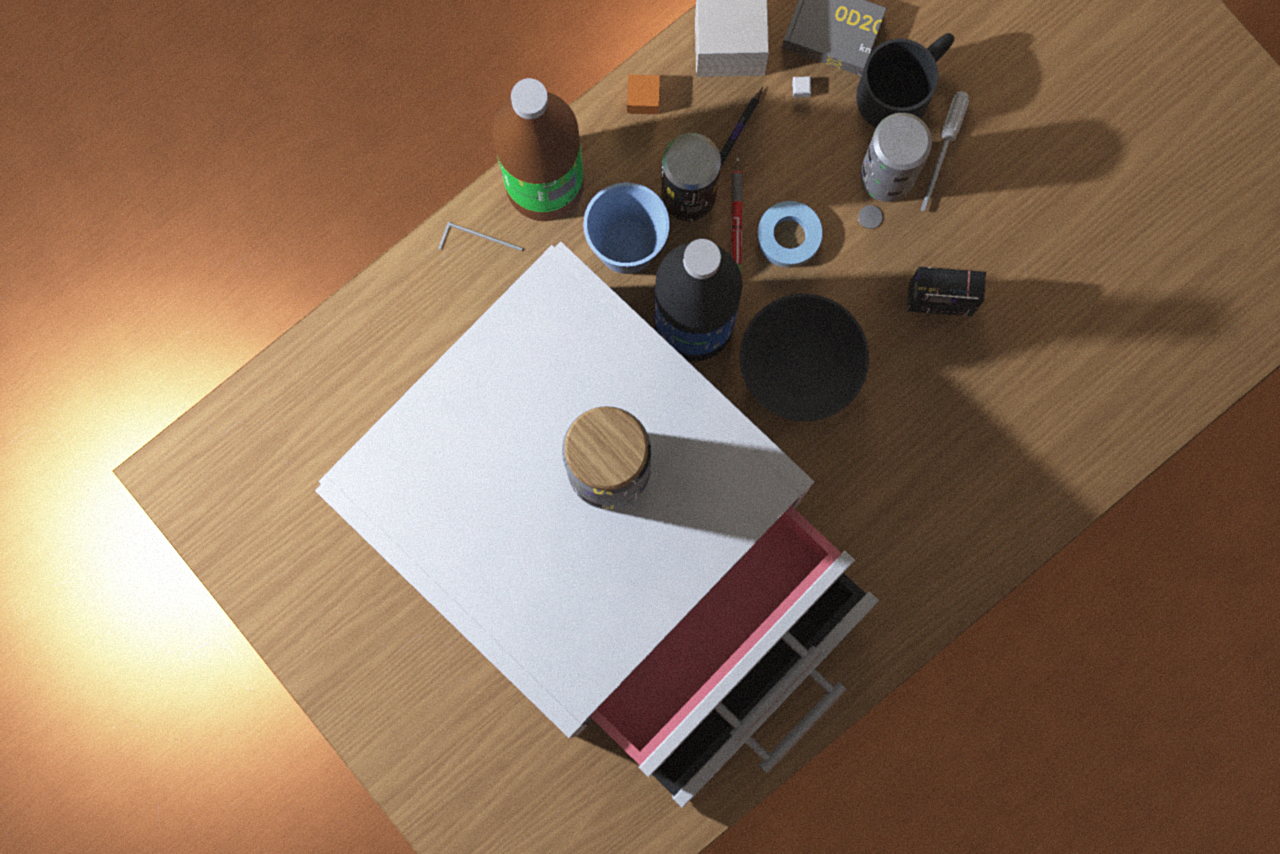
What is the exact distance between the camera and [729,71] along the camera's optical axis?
7.137 ft

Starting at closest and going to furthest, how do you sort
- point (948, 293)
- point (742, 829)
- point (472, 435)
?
point (472, 435), point (948, 293), point (742, 829)

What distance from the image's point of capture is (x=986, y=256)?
7.114 ft

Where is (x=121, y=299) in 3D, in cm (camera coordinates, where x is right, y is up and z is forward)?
(-67.4, 16.6, 294.3)

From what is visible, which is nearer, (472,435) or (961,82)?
(472,435)

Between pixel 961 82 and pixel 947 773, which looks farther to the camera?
pixel 947 773

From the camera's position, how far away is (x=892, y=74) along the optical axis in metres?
2.188

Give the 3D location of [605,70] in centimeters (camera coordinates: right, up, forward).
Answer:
(-4.5, 46.9, 298.2)

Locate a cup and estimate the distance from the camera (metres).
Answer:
(626, 226), 2.169 metres

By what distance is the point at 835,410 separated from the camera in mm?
2112

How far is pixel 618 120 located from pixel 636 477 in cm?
51.7

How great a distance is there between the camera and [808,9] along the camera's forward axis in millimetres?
2173

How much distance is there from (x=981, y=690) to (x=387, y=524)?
46.35 inches

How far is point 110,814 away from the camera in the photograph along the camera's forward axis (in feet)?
9.367

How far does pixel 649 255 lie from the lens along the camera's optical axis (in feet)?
7.103

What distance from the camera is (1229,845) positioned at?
112.09 inches

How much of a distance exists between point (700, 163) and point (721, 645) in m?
0.433

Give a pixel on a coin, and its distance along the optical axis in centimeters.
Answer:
(870,217), 217.1 centimeters

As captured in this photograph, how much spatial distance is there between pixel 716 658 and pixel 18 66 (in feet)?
4.880
